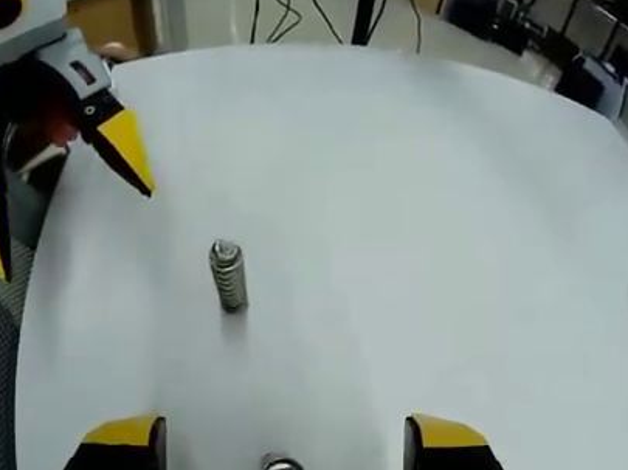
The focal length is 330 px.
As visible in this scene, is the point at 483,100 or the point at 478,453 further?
the point at 483,100

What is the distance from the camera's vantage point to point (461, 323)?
0.645 feet

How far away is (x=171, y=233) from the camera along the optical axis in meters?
0.209

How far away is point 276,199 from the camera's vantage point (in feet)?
0.779

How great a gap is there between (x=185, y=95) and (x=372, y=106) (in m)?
0.204

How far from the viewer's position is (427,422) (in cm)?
9.0

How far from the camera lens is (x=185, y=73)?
35.3 centimetres

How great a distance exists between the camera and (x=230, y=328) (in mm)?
175

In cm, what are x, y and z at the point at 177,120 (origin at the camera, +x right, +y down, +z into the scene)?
(-12.9, -11.7, 28.9)

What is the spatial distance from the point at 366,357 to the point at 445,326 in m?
0.060

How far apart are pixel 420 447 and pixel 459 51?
351.1cm

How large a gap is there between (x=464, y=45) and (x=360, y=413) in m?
3.897

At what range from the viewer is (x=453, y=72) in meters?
0.463

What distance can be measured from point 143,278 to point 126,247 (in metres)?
0.031

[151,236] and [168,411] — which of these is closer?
[168,411]

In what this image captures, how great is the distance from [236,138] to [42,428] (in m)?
0.268

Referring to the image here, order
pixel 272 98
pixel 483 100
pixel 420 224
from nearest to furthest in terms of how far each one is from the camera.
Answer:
1. pixel 420 224
2. pixel 272 98
3. pixel 483 100

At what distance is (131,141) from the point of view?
5.64 inches

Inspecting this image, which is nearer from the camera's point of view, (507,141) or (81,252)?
(81,252)

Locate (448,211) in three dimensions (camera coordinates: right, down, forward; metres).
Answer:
(0.112, -0.022, 0.256)

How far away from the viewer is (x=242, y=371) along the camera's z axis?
161 millimetres

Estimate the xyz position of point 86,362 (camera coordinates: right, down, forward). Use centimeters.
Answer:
(-13.2, 7.2, 14.7)

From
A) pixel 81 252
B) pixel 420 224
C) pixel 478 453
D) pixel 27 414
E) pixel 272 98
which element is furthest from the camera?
pixel 272 98
